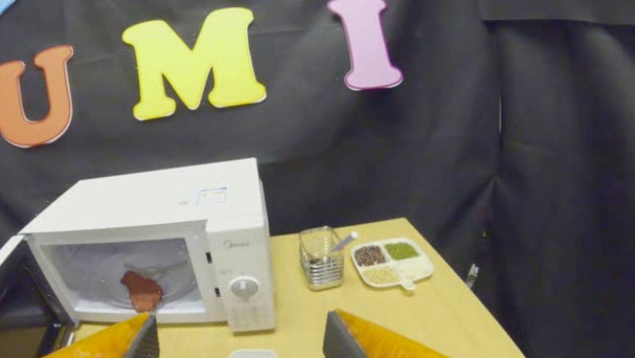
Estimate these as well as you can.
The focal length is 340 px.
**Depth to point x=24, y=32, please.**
That's 59.5 centimetres.

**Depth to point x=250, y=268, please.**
That's 46.8 centimetres.

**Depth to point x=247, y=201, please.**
That's 51.0 centimetres.

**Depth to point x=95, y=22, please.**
That's 67.5 centimetres.

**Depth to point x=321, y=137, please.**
That's 91.7 centimetres.

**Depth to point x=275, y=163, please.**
That's 91.9 centimetres.

